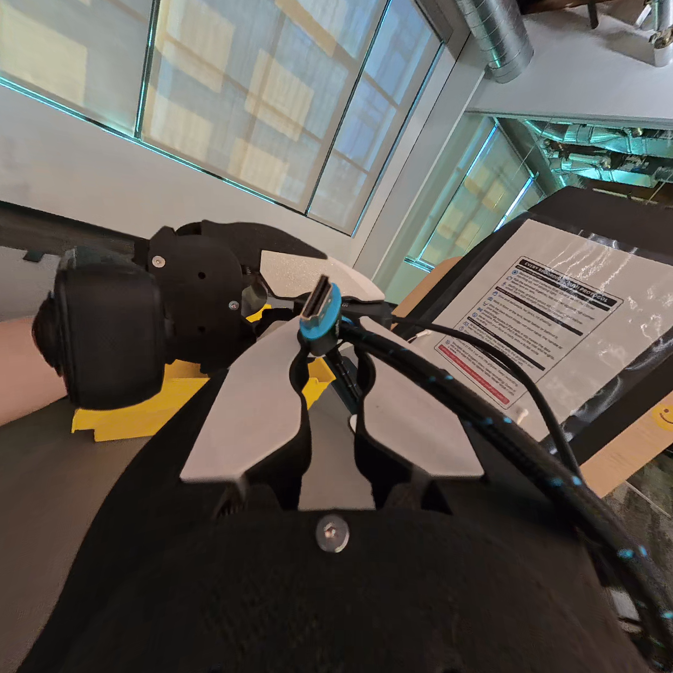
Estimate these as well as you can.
please estimate depth for the point at (410, 201) -> 3.22 m
How far is the point at (94, 137) beyond the point at (385, 646) as seen from the camera? -> 1.94 m
What distance separates the point at (553, 148) from the point at (385, 646)? -> 4.86 m
The point at (72, 3): how much farther than the point at (580, 266)? -> 1.32 m
